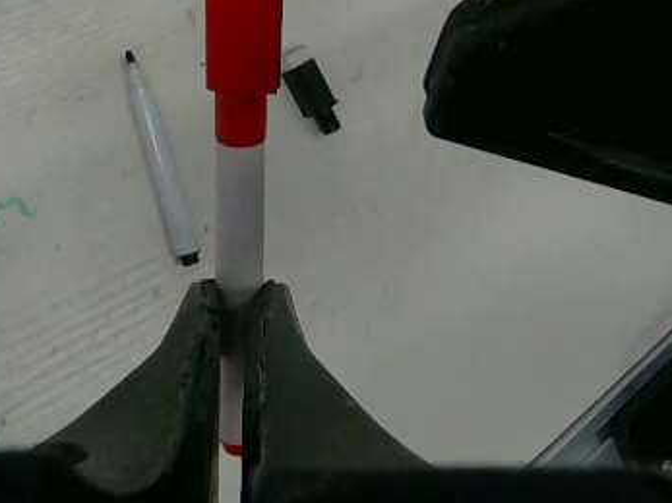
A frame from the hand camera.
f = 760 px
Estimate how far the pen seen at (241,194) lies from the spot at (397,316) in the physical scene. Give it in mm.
237 millimeters
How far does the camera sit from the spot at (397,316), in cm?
35.8 centimeters
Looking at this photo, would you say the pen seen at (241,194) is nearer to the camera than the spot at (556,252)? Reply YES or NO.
YES
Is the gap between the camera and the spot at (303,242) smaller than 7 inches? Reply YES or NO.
NO
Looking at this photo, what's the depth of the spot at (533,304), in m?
0.401 meters
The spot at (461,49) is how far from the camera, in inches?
2.8 inches
